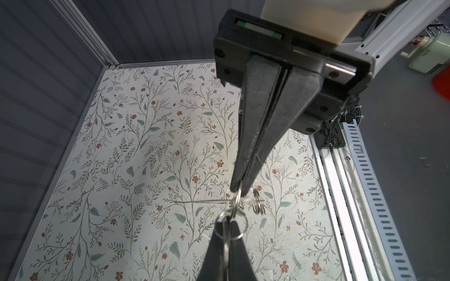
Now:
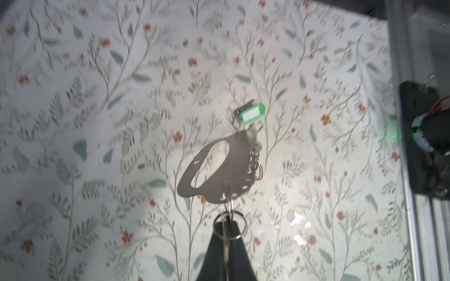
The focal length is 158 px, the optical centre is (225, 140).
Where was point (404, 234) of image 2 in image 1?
[316, 172]
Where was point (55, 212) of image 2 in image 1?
[124, 203]
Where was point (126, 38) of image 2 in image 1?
[143, 111]
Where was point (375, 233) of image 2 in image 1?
[297, 176]
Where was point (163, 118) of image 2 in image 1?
[168, 145]
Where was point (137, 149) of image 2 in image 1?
[158, 164]
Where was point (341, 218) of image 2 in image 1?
[275, 172]
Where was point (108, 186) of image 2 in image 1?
[147, 185]
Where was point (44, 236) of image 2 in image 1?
[120, 215]
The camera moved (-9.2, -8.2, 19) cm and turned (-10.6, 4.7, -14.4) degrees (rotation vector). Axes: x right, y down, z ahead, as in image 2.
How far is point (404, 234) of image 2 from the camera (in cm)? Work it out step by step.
In image 1: (316, 172)
Lens distortion: small, but non-square pixels can throw off triangulation
Depth ≈ 23.9 cm
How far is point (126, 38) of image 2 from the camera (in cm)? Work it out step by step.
In image 1: (143, 111)
Lens distortion: small, but non-square pixels can throw off triangulation
Depth ≈ 27.5 cm
